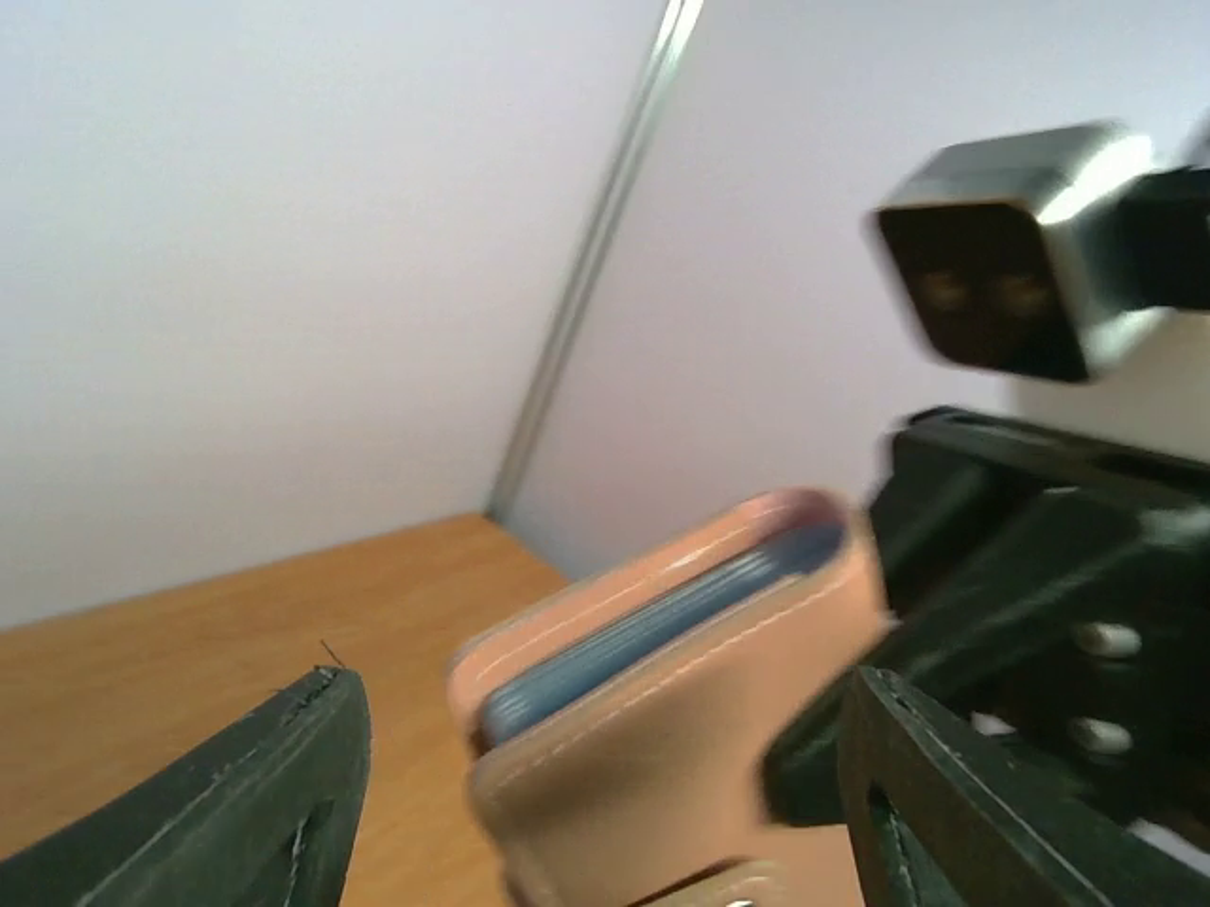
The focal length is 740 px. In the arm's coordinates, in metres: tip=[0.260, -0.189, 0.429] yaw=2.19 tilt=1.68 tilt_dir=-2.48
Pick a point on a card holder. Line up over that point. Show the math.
Card holder: at (628, 794)
Spot straight below the gripper: (563, 800)
Gap right in the picture ≈ 0.011 m
Gap up in the picture ≈ 0.009 m
Picture right, in the arm's axes = (cos(yaw), sin(yaw)) = (cos(2.19), sin(2.19)) = (-0.580, 0.814)
Picture up, in the arm's axes = (-sin(yaw), cos(yaw)) = (-0.814, -0.580)
Move = gap right × picture right + gap up × picture up = 0.011 × (-0.580, 0.814) + 0.009 × (-0.814, -0.580) = (-0.014, 0.004) m
Target = tip + move = (0.260, -0.189) + (-0.014, 0.004) = (0.246, -0.185) m
Length of the move = √((-0.014)² + 0.004²) = 0.015 m
Lined up already (within 0.02 m)? 0.015 < 0.02, so yes
